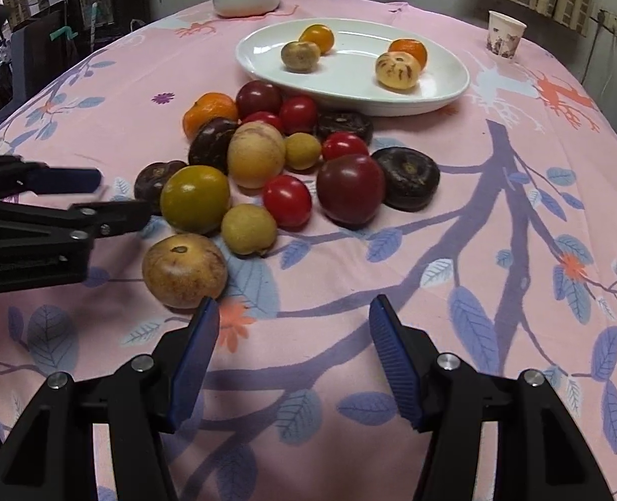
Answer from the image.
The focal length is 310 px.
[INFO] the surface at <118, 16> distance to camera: 95cm
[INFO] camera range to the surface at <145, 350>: 13cm
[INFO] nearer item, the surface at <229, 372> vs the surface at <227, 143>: the surface at <229, 372>
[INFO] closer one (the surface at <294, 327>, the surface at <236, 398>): the surface at <236, 398>
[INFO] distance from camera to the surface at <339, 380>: 13cm
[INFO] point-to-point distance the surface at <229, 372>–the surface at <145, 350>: 4cm
